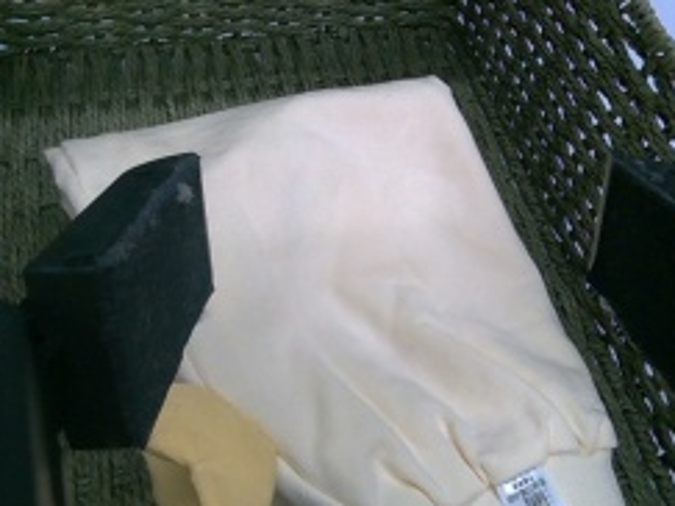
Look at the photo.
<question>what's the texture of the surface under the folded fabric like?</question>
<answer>it has a woven, wicker-like texture.</answer>
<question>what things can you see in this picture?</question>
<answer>there's a folded cream cloth item with a small label, a bit of yellow fabric, a dark green woven basket or seat, and the dark gripper fingers.</answer>
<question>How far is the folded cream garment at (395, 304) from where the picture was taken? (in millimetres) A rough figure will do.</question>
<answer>228 millimetres.</answer>
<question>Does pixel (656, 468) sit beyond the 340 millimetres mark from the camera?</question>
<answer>No.</answer>
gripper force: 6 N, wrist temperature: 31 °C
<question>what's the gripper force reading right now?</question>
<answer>the gripper force is reading 6 N.</answer>
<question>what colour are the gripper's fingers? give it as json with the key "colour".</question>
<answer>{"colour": "black"}</answer>
